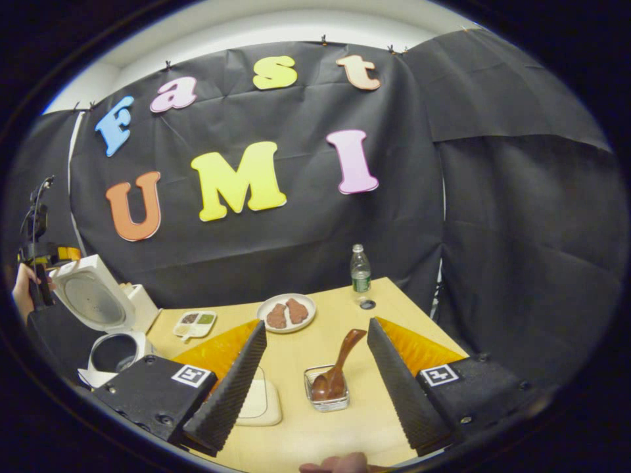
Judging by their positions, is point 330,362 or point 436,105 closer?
point 330,362

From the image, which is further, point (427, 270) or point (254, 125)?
point (427, 270)

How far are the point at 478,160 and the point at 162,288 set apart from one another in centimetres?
153.1

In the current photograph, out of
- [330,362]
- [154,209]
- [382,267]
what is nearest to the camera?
[330,362]

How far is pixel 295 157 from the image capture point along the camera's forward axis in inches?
31.07

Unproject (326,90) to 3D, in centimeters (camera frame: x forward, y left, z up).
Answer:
(74.0, -5.0, 76.0)

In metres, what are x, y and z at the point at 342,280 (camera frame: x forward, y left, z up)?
(0.910, -0.121, -0.223)

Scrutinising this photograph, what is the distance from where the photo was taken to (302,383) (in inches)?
14.68

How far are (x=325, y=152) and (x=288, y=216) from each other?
0.338 meters

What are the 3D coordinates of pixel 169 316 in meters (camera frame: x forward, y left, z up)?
(0.663, 0.614, -0.375)

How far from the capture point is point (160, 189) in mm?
680

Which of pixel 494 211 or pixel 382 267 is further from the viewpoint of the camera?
pixel 382 267

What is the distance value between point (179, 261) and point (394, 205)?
97.9 centimetres

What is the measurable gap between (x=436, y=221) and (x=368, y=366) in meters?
0.842

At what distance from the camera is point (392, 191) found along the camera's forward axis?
0.880 meters

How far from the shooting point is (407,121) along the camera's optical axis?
0.825 m

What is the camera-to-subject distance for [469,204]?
0.745 meters

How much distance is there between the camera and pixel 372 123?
796 mm

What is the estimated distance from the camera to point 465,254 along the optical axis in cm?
80.9

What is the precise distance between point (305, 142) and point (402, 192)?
1.632ft

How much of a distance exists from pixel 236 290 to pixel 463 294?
1078 mm

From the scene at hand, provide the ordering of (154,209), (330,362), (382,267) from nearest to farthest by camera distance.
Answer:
(330,362) < (154,209) < (382,267)

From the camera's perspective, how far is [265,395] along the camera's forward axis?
323 mm
